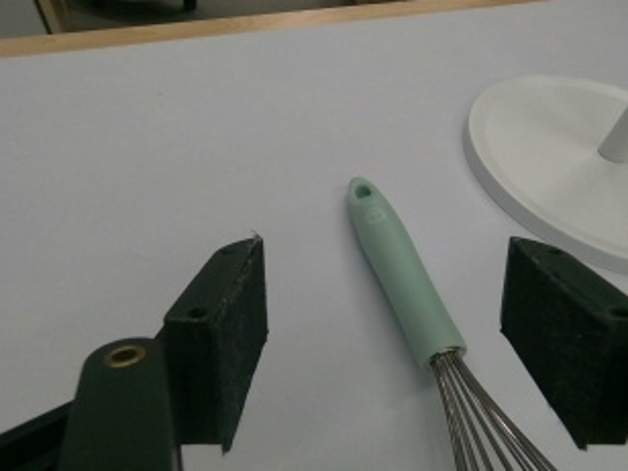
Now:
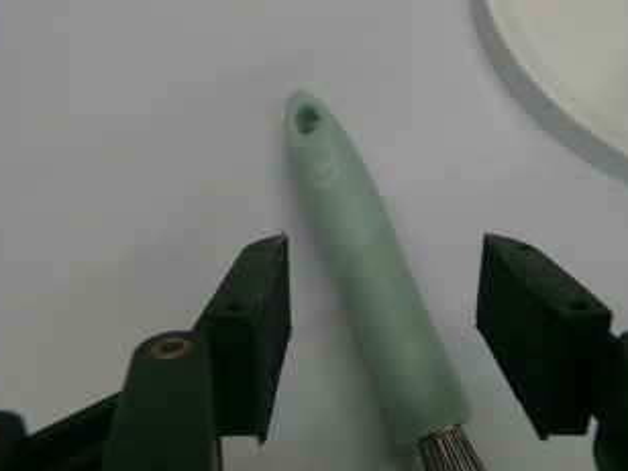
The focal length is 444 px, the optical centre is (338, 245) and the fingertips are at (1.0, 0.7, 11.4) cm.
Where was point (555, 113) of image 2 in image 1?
[519, 208]
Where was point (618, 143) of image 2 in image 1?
[560, 227]
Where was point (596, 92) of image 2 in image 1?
[544, 199]
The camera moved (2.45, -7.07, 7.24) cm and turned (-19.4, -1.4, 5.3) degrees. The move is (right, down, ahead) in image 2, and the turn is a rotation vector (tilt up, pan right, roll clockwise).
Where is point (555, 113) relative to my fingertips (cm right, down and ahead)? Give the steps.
Match in image 1: (519, 208)
Lens distortion: small
Corrected for the turn = (519, 208) rotated by (19.4, 1.4, -5.3) degrees = (539, 25)
Parallax in y = 25 - 113 = -88 px
Pixels from centre = 25 - 245 = -220 px
Depth = (focal length · move down - pixels from centre · move ahead) / parallax = (444 · (-7.07) - (-220) · 7.24) / (-88) = (-3139.08 - (-1592.8)) / (-88) = -1546.28 / (-88) = 17.6 cm
Right of the camera = (x - centre x) · depth / focal length = (555 - 338) · 17.6 / 444 = 8.6 cm
Down from the camera = (y - centre y) · depth / focal length = (113 - 245) · 17.6 / 444 = -5.2 cm
Offset = (right, down, depth) - fingertips = (8.6, -5.2, 17.6) - (1.0, 0.7, 11.4) = (7.6, -5.9, 6.2) cm
Between the fingers? no
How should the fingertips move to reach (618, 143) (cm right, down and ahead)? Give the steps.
Match in image 1: (560, 227)
Lens distortion: small
Corrected for the turn = (560, 227) rotated by (19.4, 1.4, -5.3) degrees = (583, 43)
Parallax in y = 43 - 143 = -100 px
Pixels from centre = 43 - 245 = -202 px
Depth = (focal length · move down - pixels from centre · move ahead) / parallax = (444 · (-7.07) - (-202) · 7.24) / (-100) = (-3139.08 - (-1462.48)) / (-100) = -1676.6 / (-100) = 16.8 cm
Right of the camera = (x - centre x) · depth / focal length = (618 - 338) · 16.8 / 444 = 10.6 cm
Down from the camera = (y - centre y) · depth / focal length = (143 - 245) · 16.8 / 444 = -3.9 cm
Offset = (right, down, depth) - fingertips = (10.6, -3.9, 16.8) - (1.0, 0.7, 11.4) = (9.6, -4.6, 5.4) cm
Between the fingers? no
